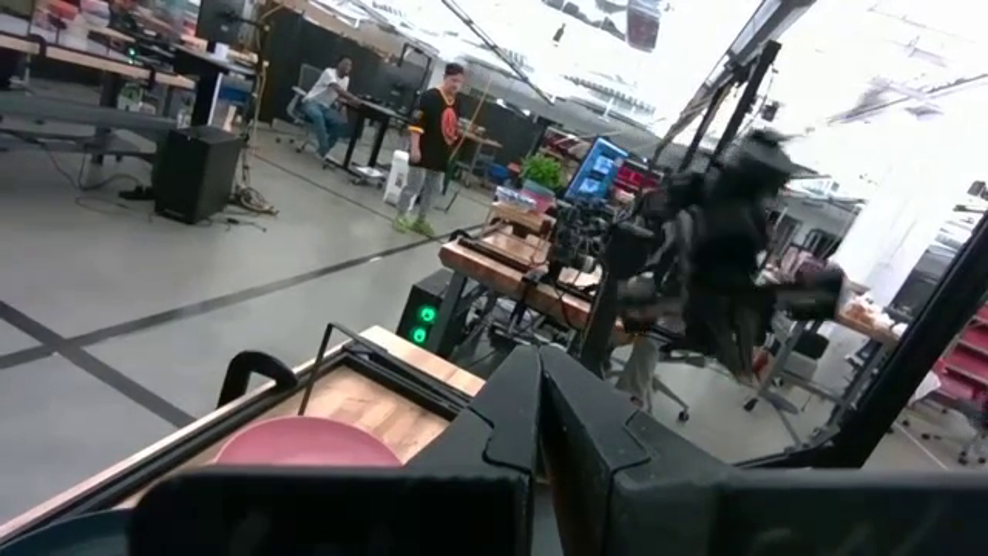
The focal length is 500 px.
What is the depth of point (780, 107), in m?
4.601
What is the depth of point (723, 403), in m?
3.858
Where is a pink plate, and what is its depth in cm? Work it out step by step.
Pixel: (289, 440)
Edges: (227, 441), (380, 441)
Size in pixels = 380 - 227 = 153 px
Actual size ≈ 16.4 cm
Depth = focal length * actual size / size in pixels = 500 * 16.4 / 153 = 53.6 cm
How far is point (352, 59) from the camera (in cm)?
554.2
